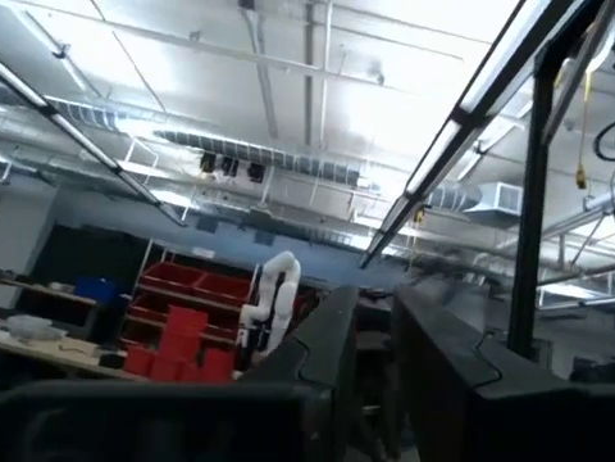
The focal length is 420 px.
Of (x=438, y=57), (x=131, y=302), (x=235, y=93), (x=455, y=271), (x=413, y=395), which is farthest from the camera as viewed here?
(x=455, y=271)

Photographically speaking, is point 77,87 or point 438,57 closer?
point 438,57

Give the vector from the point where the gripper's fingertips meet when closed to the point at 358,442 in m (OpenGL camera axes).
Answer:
(0.036, -0.211, -0.339)

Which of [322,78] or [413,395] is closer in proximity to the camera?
[413,395]

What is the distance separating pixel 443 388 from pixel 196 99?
3981 millimetres

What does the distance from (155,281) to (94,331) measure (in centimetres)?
80.2

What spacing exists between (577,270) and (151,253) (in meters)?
4.674

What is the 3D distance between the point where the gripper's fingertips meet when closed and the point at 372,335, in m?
0.455

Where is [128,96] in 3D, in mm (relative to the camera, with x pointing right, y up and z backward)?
(-1621, 1223, -3932)

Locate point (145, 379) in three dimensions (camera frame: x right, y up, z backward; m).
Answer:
(-0.763, -0.702, -2.021)

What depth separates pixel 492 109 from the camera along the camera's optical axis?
5.949 ft

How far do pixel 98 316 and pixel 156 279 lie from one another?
0.728 m

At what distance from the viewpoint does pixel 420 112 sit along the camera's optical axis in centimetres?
316.4

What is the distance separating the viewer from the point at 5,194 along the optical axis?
4.955 meters

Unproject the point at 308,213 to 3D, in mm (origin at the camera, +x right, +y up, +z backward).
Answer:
(19, 198, -4805)

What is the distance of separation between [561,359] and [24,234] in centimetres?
615.6

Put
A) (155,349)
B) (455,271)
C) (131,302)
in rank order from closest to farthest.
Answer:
(155,349)
(131,302)
(455,271)

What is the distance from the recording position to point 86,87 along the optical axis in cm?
390.1

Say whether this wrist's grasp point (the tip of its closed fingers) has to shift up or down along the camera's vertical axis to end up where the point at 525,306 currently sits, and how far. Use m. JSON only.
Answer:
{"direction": "down", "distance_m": 0.124}

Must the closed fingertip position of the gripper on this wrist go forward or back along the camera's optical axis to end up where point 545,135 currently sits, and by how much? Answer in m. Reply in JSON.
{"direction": "forward", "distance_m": 0.735}

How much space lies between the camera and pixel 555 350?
448.8 centimetres

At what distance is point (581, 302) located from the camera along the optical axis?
14.874 ft

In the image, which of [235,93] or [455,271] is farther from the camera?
[455,271]

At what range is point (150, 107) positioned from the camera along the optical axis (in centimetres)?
399.5

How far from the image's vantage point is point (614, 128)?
2736 mm

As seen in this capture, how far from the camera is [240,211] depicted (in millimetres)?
4899

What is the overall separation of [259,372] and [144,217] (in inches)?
211.96
